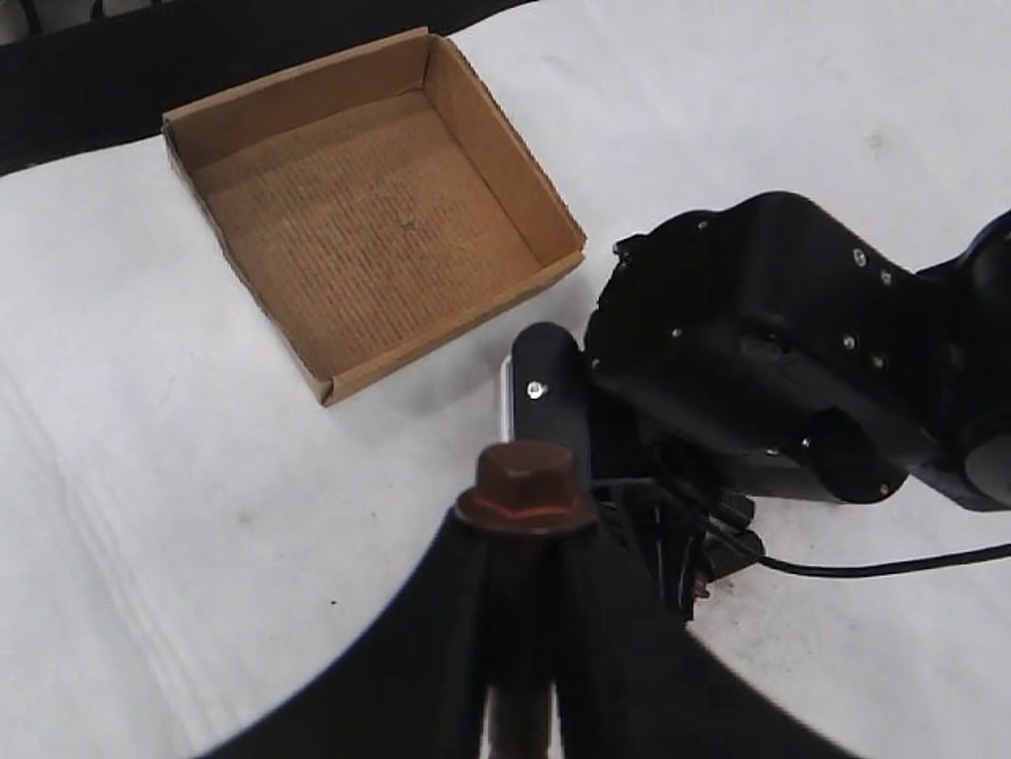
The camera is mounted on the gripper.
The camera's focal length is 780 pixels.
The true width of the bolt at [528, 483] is 1.6 centimeters.
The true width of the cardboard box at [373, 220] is 16.4 centimeters.
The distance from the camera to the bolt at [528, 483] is 10.5 centimeters.
